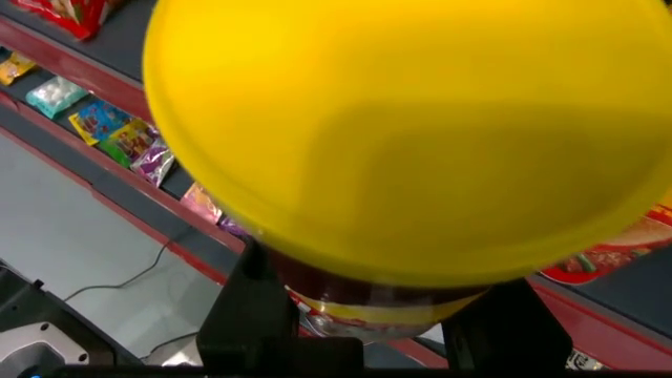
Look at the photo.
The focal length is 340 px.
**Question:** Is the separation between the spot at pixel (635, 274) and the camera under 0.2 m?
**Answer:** nope

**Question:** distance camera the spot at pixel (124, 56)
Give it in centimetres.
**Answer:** Looks like 42.3 cm.

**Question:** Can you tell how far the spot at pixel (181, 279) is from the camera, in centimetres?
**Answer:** About 118.6 cm.

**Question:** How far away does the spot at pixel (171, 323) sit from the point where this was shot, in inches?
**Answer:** Around 44.4 in.

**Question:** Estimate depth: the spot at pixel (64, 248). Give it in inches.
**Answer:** I'd estimate 49.8 in.

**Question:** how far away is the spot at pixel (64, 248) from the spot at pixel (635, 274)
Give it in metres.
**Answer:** Best guess: 1.578 m.

